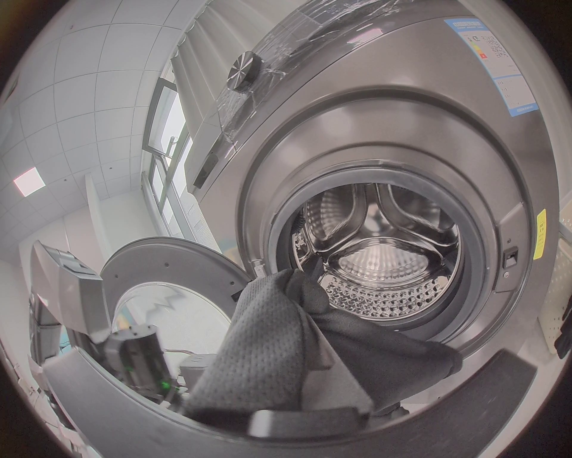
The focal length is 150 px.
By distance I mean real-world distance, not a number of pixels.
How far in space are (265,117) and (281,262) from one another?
0.223m

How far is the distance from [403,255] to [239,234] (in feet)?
1.470

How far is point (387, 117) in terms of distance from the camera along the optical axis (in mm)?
105

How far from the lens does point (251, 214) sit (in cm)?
25.3

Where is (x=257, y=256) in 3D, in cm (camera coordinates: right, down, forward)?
(-5.6, 5.3, 29.1)

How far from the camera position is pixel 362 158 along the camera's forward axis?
5.28 inches

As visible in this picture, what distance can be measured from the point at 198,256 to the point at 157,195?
149.61 inches

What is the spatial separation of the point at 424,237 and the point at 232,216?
0.479 metres

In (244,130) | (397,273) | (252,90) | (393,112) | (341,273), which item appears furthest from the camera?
(341,273)

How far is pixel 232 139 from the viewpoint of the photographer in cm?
20.0

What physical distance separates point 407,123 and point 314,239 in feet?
1.550

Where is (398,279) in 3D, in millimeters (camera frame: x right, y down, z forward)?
(341, 156, 396)

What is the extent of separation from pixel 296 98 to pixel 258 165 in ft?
0.324

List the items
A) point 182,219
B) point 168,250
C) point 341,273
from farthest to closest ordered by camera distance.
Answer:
1. point 182,219
2. point 341,273
3. point 168,250

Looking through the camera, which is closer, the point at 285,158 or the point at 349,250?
the point at 285,158

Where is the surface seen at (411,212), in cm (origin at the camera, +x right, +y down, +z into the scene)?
(32.7, -4.3, 33.6)

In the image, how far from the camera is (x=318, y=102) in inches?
4.93

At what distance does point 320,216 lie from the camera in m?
0.510

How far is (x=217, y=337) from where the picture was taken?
23.6 centimetres

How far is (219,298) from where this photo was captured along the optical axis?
0.841ft

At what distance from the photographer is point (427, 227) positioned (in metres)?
0.324

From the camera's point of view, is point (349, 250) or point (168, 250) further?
point (349, 250)

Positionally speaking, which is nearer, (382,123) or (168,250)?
(382,123)
